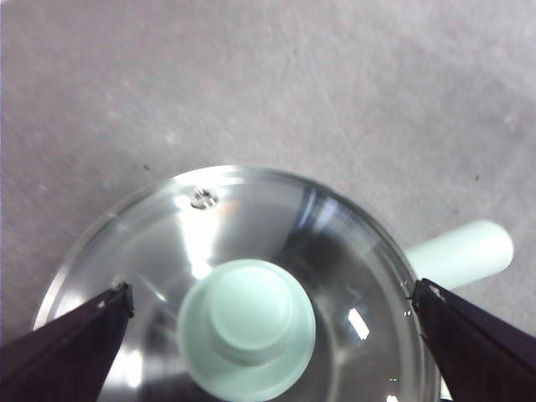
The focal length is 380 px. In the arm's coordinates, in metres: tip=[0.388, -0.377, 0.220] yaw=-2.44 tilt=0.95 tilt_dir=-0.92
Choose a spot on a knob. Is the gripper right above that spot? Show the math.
Knob: pixel (247, 327)
Going straight down, the gripper lands at: (277, 292)
Gap right in the image ≈ -0.009 m
Gap up in the image ≈ -0.011 m
Image right, in the arm's axes = (cos(yaw), sin(yaw)) = (cos(-2.44), sin(-2.44)) = (-0.764, -0.645)
Image up, in the arm's axes = (-sin(yaw), cos(yaw)) = (0.645, -0.764)
Move = gap right * image right + gap up * image up = -0.009 * (-0.764, -0.645) + (-0.011) * (0.645, -0.764) = (0.000, 0.014) m
New position = tip + move = (0.388, -0.377) + (0.000, 0.014) = (0.388, -0.363) m
Distance to move = sqrt(0.000^2 + 0.014^2) = 0.014 m
Lined up (within 0.02 m)? 0.014 < 0.02, so yes
